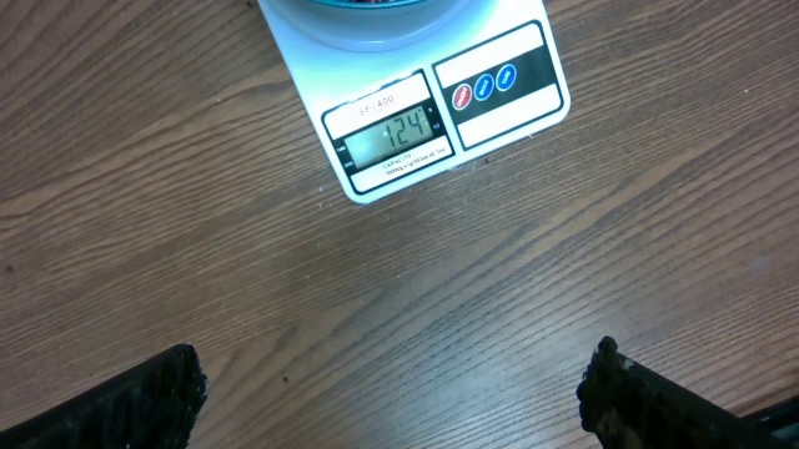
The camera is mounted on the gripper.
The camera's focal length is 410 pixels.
1. x, y, z in mm of the display relative to the camera (x right, y down, z forward)?
(1, -59, 252)
